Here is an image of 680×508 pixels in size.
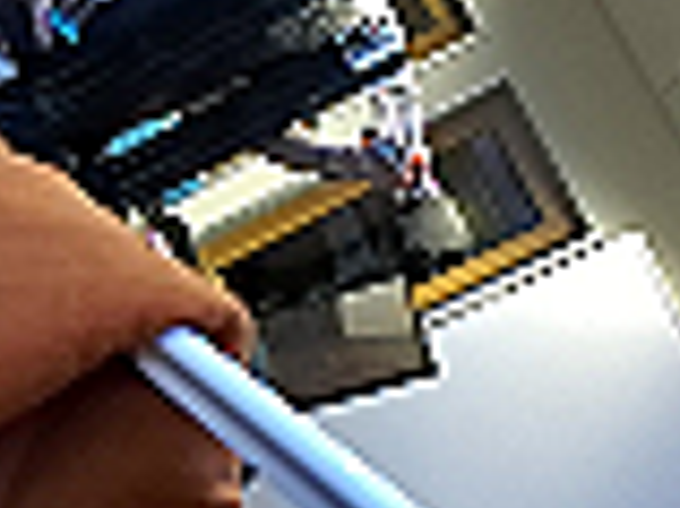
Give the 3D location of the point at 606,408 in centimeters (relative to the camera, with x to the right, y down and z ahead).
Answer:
(73.8, 43.1, 216.7)

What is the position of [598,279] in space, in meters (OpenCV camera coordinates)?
(0.722, 0.074, 2.204)

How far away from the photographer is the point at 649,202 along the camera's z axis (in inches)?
156.10

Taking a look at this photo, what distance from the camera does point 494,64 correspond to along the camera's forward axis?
4.08m

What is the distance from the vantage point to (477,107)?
4129 millimetres

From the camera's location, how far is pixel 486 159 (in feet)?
13.58

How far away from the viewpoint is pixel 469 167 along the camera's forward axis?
4.15 meters

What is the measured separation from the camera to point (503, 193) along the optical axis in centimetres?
412.5

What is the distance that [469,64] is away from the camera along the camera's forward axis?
13.428 ft

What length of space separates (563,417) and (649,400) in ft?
0.78

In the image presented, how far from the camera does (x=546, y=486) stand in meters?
2.16

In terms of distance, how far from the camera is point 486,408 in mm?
2186

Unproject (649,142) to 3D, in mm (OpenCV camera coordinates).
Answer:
(1554, -561, 3987)

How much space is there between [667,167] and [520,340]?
2205 mm
